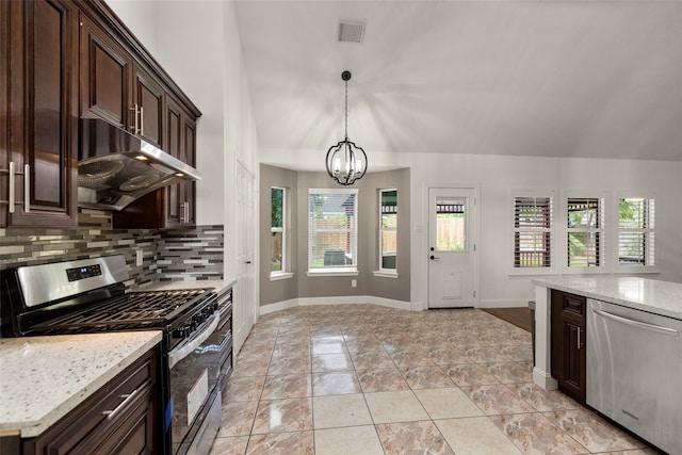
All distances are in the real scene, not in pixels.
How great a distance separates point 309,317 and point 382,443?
9.30ft

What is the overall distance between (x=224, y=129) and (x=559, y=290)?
3074 mm

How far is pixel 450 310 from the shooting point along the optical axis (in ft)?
16.8

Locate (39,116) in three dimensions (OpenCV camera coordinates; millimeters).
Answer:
(-1121, -413, 1193)

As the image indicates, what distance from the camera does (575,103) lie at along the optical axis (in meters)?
4.38

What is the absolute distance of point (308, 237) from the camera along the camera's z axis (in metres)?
5.42

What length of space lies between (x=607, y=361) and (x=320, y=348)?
2.46 metres

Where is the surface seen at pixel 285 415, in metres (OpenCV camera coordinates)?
(-0.40, 1.33, 2.27)

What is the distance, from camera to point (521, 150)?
17.1ft

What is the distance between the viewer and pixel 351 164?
368cm

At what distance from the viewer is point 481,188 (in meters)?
5.29

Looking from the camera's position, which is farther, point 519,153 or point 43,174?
point 519,153

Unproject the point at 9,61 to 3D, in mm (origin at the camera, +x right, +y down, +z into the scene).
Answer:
(-1116, -559, 1078)

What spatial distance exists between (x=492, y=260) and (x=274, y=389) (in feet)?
13.6

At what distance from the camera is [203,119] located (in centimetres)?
285

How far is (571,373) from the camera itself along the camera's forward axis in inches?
94.9

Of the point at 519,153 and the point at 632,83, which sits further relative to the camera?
the point at 519,153

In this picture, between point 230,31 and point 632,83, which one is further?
point 632,83

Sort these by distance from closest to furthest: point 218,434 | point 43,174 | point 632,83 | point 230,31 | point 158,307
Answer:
point 43,174
point 158,307
point 218,434
point 230,31
point 632,83

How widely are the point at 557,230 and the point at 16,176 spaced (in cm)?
643

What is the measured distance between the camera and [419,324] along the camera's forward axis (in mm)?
4391

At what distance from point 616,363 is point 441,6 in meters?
3.30

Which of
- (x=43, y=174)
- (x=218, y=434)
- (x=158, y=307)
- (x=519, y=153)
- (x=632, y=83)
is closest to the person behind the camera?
(x=43, y=174)
